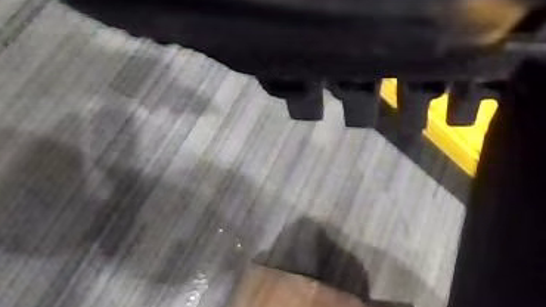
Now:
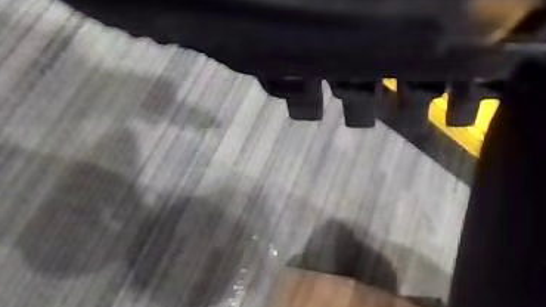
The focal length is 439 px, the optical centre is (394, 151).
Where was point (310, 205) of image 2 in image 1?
[282, 201]
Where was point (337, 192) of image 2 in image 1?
[311, 189]
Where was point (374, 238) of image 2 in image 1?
[346, 239]
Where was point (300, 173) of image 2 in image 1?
[274, 167]
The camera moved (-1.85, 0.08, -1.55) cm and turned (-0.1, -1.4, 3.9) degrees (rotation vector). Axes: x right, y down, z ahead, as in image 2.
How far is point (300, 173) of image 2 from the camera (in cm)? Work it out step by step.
Match in image 1: (274, 167)
Lens distortion: small
With the camera's turn undone = (274, 167) rotated by (0.1, 1.4, -3.9) degrees = (287, 174)
Parallax in x = 287 - 300 = -13 px
Pixels from centre = 287 - 394 = -107 px
Depth = (focal length × move right - pixels from centre × move ahead) / parallax = (439 × (-1.85) - (-107) × (-1.55)) / (-13) = (-812.15 - 165.85) / (-13) = -978 / (-13) = 75.2 cm
